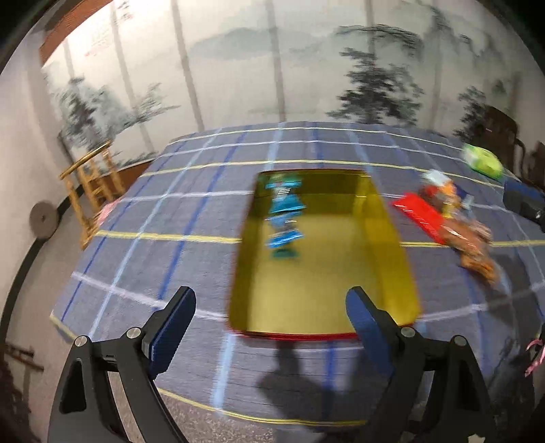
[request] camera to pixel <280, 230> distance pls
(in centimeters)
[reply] 26.9 centimeters
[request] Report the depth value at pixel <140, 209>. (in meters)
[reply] 0.373 meters
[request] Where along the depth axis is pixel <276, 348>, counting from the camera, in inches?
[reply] 7.3 inches
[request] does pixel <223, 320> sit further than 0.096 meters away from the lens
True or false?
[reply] true
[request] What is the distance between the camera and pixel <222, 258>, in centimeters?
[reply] 26.9 centimeters
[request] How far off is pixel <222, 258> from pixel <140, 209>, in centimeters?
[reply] 24.4 centimeters
